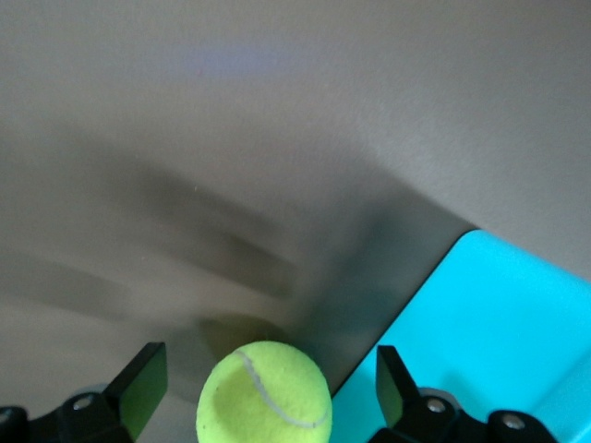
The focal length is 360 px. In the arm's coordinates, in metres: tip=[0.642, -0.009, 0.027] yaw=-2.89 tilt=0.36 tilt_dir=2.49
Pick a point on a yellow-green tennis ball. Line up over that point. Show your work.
Yellow-green tennis ball: at (265, 394)
Going straight down, the gripper lands at: (274, 352)
Gap right in the picture: about -0.007 m
Gap up in the picture: about -0.008 m
Picture right, in the arm's axes = (cos(yaw), sin(yaw)) = (cos(-2.89), sin(-2.89)) = (-0.969, -0.249)
Picture up, in the arm's axes = (-sin(yaw), cos(yaw)) = (0.249, -0.969)
Move = gap right * picture right + gap up * picture up = -0.007 * (-0.969, -0.249) + (-0.008) * (0.249, -0.969) = (0.005, 0.009) m
New position = tip + move = (0.642, -0.009) + (0.005, 0.009) = (0.647, 0.000) m
Length of the move = sqrt(0.005^2 + 0.009^2) = 0.010 m
Lined up to begin with (within 0.02 m)? 0.010 < 0.02, so yes
